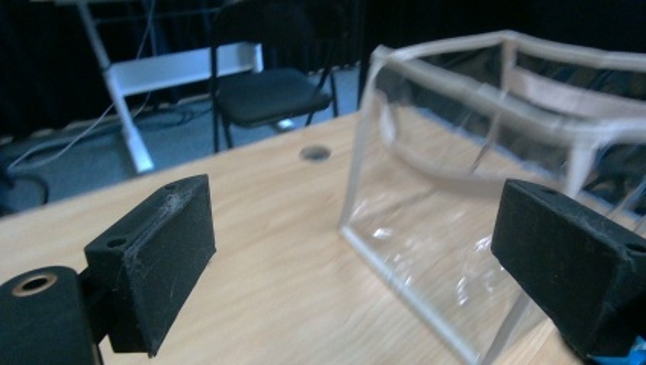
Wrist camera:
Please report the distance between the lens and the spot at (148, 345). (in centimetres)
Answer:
6.7cm
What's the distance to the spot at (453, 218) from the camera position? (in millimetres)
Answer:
416mm
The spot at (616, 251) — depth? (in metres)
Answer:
0.061m
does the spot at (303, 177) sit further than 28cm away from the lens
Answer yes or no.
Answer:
yes
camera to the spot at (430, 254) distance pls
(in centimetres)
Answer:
36.8cm
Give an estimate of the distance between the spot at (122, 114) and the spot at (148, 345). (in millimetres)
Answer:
1882mm
